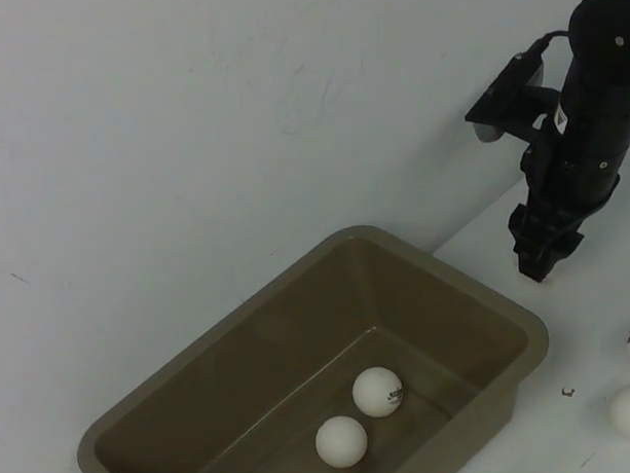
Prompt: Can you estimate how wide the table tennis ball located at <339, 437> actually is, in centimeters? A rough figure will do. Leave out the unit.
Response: 4

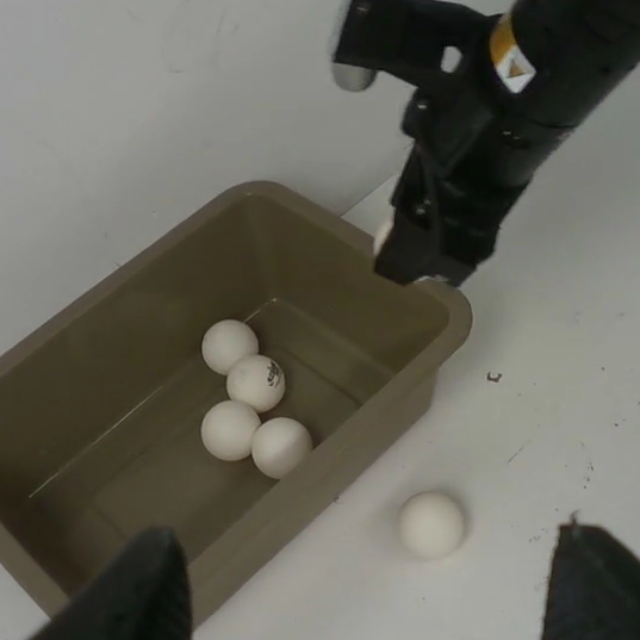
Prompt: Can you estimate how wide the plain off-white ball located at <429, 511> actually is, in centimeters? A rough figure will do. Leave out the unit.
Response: 4

